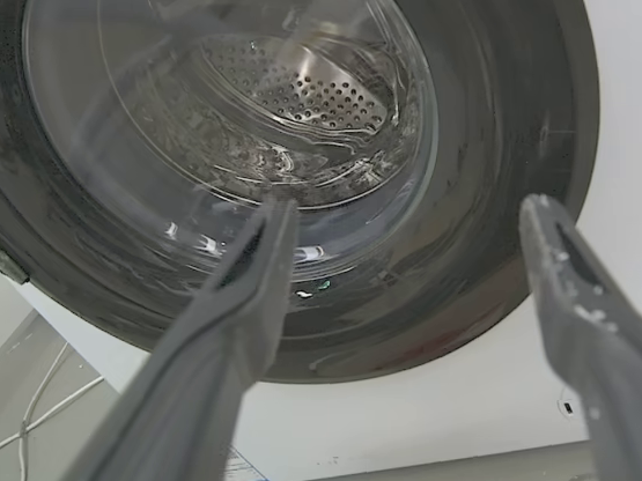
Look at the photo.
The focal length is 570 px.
camera distance the point at (356, 331) minus the point at (108, 461)	42.1cm
closest to lens, the point at (72, 143) or the point at (186, 407)	the point at (186, 407)
the point at (565, 79) distance to camera	30.2cm
camera-to-point at (138, 64) distance	44.5cm
estimated 3D distance, the point at (108, 461) to the point at (138, 64)	42.2cm
